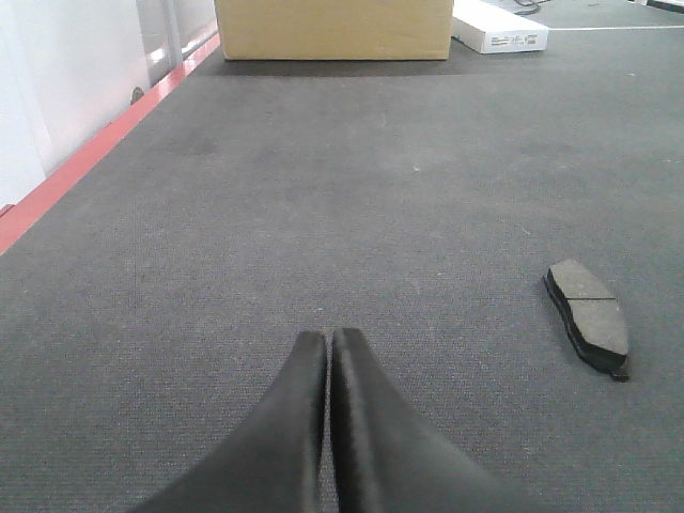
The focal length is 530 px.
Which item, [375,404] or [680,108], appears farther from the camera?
[680,108]

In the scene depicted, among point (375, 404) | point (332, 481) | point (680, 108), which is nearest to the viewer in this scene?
point (375, 404)

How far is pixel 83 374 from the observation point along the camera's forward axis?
32.5 cm

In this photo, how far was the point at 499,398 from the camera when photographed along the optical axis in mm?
305

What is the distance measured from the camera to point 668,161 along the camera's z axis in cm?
58.6

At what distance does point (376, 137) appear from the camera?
0.679 meters

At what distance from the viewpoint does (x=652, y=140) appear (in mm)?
644

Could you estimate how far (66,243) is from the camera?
45.9cm

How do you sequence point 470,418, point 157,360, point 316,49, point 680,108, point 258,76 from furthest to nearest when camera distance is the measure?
point 316,49 > point 258,76 > point 680,108 > point 157,360 > point 470,418

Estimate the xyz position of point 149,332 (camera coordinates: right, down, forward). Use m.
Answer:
(-0.121, 0.067, 0.357)

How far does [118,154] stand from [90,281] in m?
0.276

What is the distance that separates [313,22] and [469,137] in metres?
0.498

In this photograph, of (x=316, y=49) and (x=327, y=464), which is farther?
(x=316, y=49)

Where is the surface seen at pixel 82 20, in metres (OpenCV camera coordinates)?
(-0.342, -0.295, 0.739)

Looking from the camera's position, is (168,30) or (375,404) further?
(168,30)

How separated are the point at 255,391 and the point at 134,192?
31.3 centimetres

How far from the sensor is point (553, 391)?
1.013ft

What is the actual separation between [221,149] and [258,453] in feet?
1.994

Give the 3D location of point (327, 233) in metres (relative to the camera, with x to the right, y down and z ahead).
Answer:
(-0.001, 0.001, 0.467)

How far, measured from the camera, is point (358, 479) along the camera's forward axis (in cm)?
7.0

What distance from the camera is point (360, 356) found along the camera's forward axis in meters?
0.105

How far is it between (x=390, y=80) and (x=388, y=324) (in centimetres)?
66.1

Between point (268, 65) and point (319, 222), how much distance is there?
2.176 ft
